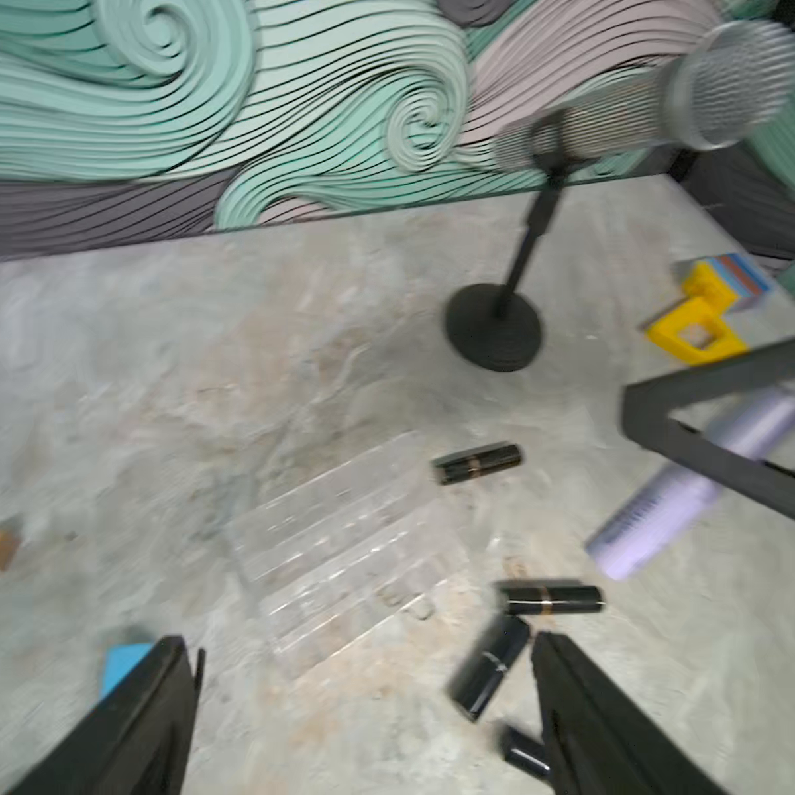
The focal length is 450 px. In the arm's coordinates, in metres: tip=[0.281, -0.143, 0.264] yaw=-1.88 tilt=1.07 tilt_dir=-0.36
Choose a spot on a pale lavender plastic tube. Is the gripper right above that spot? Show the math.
Pale lavender plastic tube: pixel (763, 418)
Going straight down, the gripper lands at: (331, 706)
Gap right in the picture ≈ 0.128 m
Gap up in the picture ≈ 0.064 m
Picture right, in the arm's axes = (cos(yaw), sin(yaw)) = (cos(-1.88), sin(-1.88)) = (-0.304, -0.953)
Picture up, in the arm's axes = (-sin(yaw), cos(yaw)) = (0.953, -0.304)
Move = gap right · picture right + gap up · picture up = 0.128 · (-0.304, -0.953) + 0.064 · (0.953, -0.304) = (0.022, -0.141) m
Target = tip + move = (0.281, -0.143) + (0.022, -0.141) = (0.303, -0.284) m
Length of the move = √(0.022² + (-0.141)²) = 0.143 m
Lined up (within 0.02 m)? 0.143 ≥ 0.02, so no
